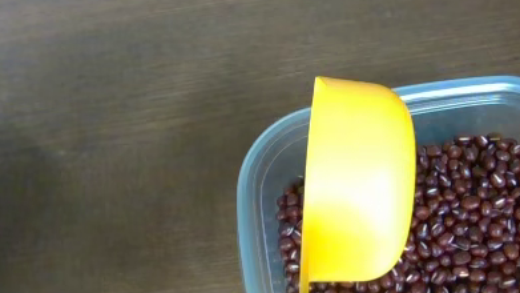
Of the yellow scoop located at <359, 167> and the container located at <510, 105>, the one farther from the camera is the container.
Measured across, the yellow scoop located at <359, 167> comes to 1.1 in.
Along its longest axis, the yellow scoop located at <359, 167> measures 2.1 in.
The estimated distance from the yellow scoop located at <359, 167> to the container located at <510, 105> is 5.0 in.
